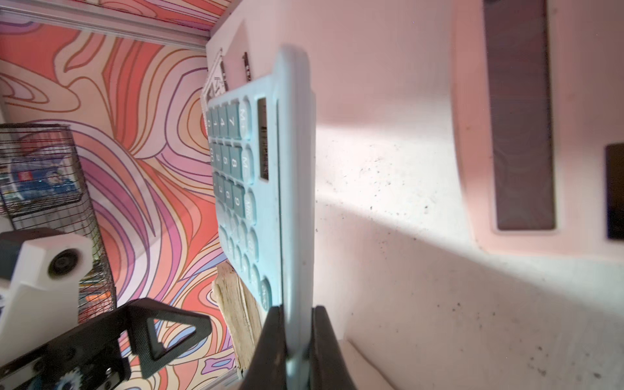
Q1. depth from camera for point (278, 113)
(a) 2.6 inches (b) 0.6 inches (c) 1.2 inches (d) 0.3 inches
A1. (a)

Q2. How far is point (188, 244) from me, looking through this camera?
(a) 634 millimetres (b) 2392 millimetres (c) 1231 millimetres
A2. (a)

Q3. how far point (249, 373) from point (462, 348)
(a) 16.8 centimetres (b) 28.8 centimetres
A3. (a)

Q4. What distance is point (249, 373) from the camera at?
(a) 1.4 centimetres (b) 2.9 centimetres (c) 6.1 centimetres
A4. (c)

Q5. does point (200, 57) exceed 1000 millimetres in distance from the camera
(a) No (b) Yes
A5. (a)

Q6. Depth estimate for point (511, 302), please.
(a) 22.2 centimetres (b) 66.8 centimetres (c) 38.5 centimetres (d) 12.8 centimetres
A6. (d)

